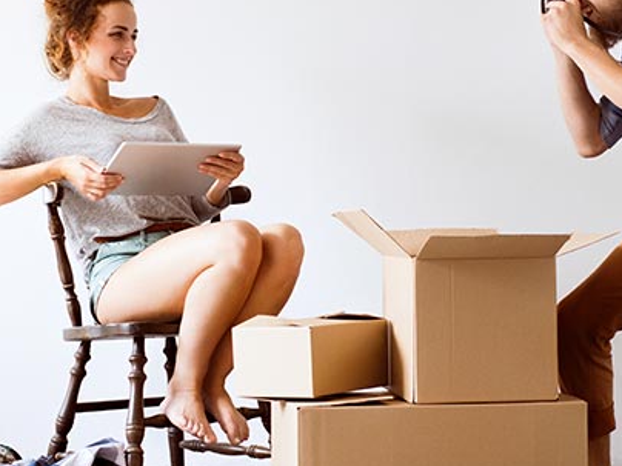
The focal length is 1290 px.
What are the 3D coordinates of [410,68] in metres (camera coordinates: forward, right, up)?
(3.56, 0.28, 0.46)

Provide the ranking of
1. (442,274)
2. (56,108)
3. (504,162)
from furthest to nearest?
(504,162) > (56,108) > (442,274)

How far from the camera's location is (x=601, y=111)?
2.70m

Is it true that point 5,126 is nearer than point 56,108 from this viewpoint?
No

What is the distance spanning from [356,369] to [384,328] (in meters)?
0.12

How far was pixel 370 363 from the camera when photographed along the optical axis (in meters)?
2.46

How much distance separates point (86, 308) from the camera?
3672 mm

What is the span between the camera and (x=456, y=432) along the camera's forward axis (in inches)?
89.5

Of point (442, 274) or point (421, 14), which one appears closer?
point (442, 274)

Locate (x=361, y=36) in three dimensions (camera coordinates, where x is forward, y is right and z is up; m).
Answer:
(3.57, 0.14, 0.55)

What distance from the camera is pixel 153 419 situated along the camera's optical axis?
8.57ft

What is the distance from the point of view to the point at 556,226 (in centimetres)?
352

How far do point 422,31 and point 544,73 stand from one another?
0.36m

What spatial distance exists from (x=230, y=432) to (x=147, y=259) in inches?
16.5

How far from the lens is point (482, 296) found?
230 centimetres

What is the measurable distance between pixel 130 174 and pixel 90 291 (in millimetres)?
353

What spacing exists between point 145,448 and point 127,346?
0.28 metres

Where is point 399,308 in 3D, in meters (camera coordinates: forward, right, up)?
(2.41, 0.17, -0.14)

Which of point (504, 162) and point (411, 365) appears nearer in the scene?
point (411, 365)

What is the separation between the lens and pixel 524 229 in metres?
3.52

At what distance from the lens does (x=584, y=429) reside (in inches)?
90.4

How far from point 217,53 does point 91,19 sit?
63 cm

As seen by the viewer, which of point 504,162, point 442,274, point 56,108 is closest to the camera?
point 442,274
